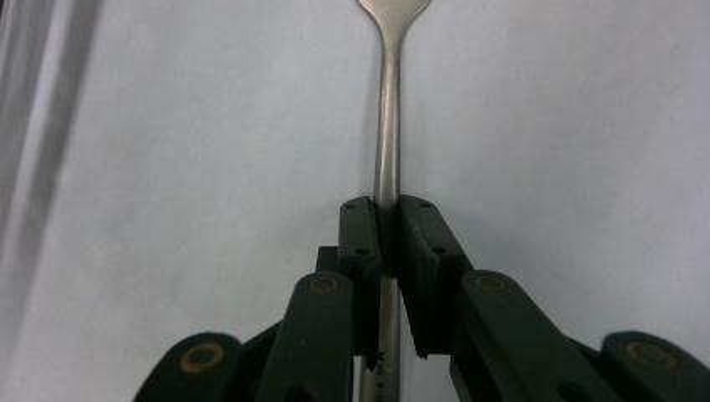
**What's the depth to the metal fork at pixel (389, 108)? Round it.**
I'd say 10 cm.

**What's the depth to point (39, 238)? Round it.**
I'd say 11 cm.

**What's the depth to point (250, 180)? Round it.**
I'd say 11 cm.

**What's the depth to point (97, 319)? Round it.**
I'd say 12 cm.

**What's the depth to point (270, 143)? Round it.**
I'd say 10 cm.

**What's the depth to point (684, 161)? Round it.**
I'd say 10 cm.

